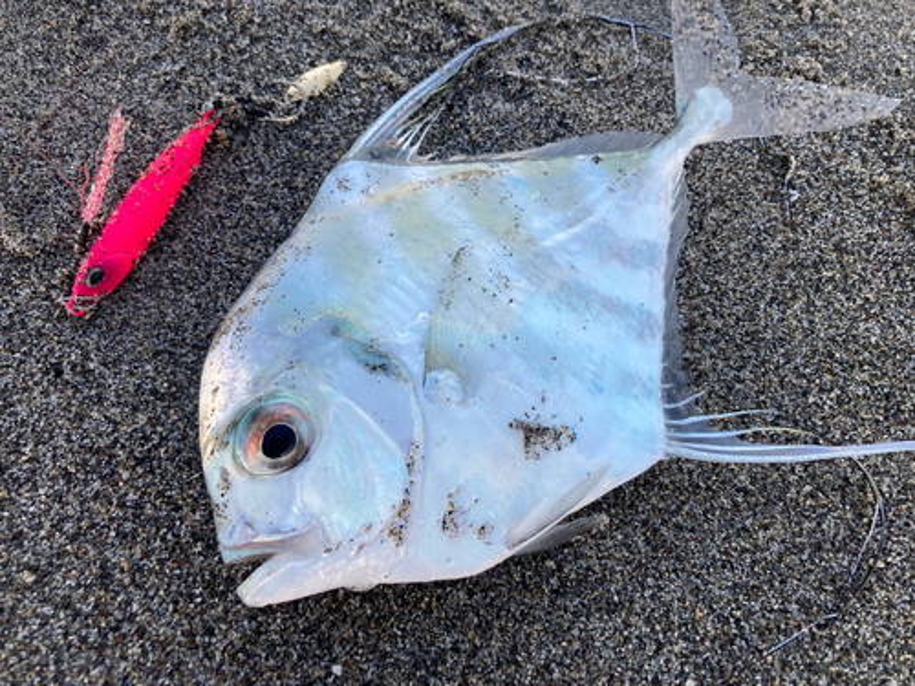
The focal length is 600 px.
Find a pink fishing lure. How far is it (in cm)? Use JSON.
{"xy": [138, 218], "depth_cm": 16.5}
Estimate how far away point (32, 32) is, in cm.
19.1
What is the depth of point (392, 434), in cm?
11.8
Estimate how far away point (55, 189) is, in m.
0.172
